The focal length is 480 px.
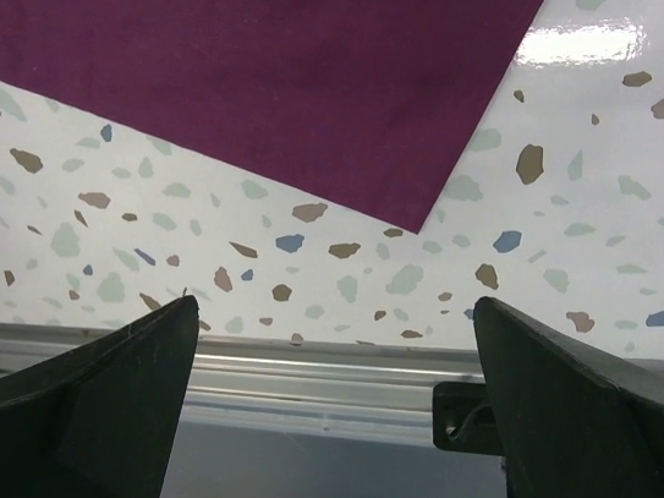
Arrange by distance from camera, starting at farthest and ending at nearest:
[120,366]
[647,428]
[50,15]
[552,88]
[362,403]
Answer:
[362,403], [50,15], [552,88], [120,366], [647,428]

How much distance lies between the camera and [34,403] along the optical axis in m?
0.071

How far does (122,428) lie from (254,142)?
0.562ft

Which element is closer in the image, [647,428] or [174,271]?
[647,428]

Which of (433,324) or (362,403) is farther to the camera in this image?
(362,403)

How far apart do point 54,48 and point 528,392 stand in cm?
25.6

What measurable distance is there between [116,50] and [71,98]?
0.043 meters

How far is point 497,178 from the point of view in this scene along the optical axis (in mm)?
232

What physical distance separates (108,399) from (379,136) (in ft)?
0.564

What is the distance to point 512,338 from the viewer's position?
11.6 centimetres

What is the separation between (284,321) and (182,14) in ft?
0.632

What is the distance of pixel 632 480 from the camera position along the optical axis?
6.8cm

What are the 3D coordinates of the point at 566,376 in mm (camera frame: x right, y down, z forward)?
(44, 24, 88)

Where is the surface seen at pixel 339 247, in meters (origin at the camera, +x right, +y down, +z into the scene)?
(0.004, -0.001, 0.277)

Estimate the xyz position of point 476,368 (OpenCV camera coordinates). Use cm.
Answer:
(9.6, 8.0, 31.7)

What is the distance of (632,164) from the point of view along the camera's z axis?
214 millimetres

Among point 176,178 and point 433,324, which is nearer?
point 176,178

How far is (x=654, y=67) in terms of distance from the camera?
0.188 metres

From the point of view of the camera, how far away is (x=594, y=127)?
20.7cm

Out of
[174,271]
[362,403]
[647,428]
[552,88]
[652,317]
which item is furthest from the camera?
[362,403]

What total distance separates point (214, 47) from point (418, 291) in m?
0.171

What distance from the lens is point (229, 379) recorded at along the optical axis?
14.84 inches

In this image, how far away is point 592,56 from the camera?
0.191 metres
